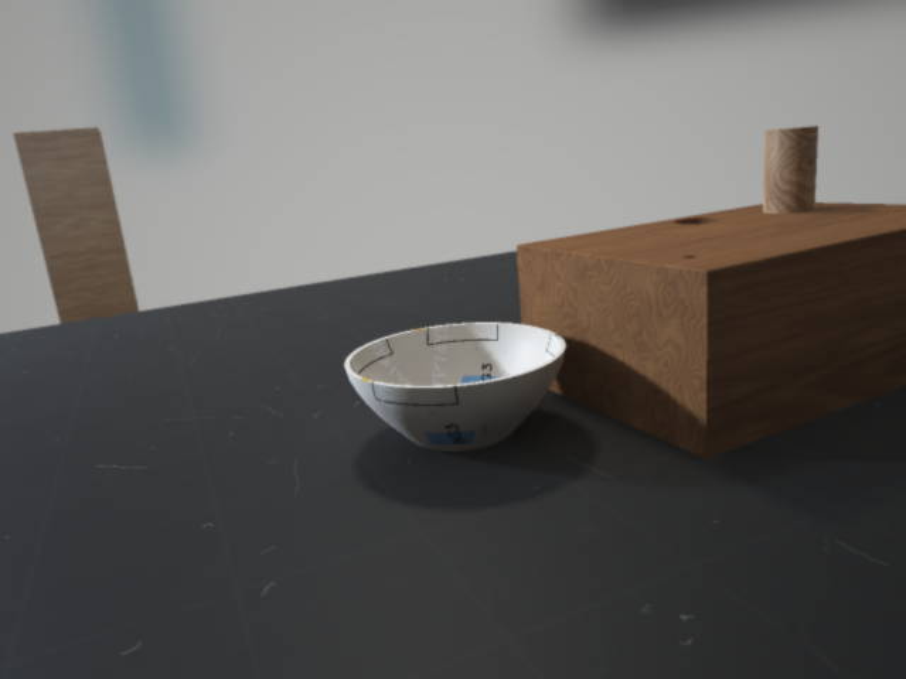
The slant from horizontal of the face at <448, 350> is 62°.
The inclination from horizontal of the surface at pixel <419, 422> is 56°.
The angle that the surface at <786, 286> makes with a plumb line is 0°.
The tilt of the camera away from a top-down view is 75°.
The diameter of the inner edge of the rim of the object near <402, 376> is 9.1 cm.
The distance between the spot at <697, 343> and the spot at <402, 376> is 13.8 cm.
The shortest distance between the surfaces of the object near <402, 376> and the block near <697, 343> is 1.2 cm.
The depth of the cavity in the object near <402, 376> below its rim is 3.0 cm.
